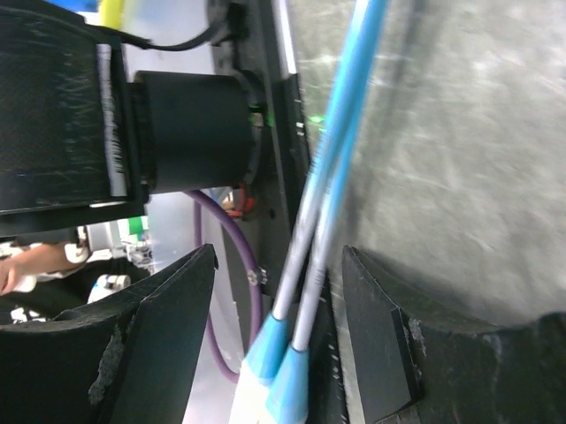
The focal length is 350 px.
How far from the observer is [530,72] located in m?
0.088

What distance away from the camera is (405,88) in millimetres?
121

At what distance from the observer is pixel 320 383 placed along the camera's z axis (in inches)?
7.53

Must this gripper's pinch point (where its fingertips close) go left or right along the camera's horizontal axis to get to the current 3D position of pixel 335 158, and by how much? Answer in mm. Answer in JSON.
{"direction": "right", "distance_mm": 22}

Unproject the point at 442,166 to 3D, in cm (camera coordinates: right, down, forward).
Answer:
(5.0, -1.4, 11.3)

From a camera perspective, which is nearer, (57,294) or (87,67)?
(87,67)

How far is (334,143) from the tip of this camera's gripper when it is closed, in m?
0.054

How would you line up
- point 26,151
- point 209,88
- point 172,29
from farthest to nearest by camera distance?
point 172,29, point 209,88, point 26,151

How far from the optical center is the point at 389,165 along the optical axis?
132 millimetres

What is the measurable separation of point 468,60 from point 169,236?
1.471ft

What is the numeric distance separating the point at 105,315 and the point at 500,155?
0.353ft

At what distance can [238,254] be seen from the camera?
0.850 ft

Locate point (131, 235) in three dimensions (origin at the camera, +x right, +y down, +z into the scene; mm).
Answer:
(-336, 53, 733)

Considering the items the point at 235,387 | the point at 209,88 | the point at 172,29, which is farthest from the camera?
the point at 172,29

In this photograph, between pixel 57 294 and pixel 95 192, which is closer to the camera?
pixel 95 192

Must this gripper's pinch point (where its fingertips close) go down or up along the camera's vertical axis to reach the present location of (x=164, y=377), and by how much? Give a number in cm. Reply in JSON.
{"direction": "down", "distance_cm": 2.5}

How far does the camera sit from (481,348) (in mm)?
44

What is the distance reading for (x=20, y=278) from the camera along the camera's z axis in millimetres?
795

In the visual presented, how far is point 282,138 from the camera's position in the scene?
0.178 meters

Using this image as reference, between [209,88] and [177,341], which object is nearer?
[177,341]

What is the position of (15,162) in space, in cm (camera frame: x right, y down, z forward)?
(-9.2, -1.6, 11.5)

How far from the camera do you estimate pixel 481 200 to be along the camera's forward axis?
0.338 ft

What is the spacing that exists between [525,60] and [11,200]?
160 millimetres

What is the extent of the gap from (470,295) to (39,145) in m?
0.152

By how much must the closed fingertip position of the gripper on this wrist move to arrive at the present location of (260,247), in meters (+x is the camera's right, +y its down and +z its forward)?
(-0.013, 0.005, 0.068)

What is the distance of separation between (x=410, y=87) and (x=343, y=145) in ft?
0.098

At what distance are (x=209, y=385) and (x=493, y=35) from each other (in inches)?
15.32
